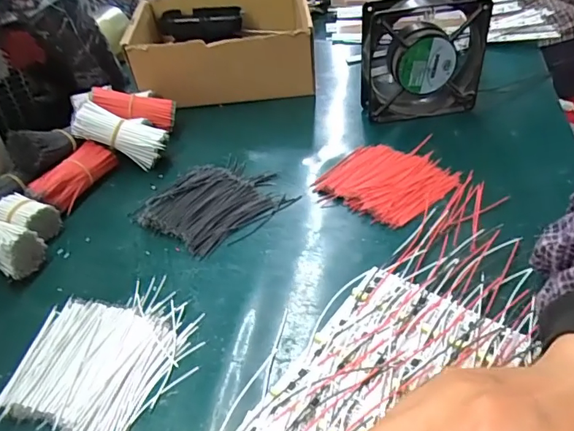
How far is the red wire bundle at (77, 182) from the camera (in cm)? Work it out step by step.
Edge pixels: (101, 144), (44, 202)
Actual size: about 7.9 cm
Size in the image = sqrt((101 - 44)^2 + (202 - 144)^2) = 81 px
Focal length: about 470 px
Depth = focal length * actual size / size in the image = 470 * 7.9 / 81 = 45.8 cm
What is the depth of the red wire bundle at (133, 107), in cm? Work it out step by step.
Edge pixels: (91, 92), (174, 117)
Actual size: about 9.7 cm
Size in the image = sqrt((174 - 91)^2 + (117 - 92)^2) = 87 px
Depth = focal length * actual size / size in the image = 470 * 9.7 / 87 = 52.4 cm
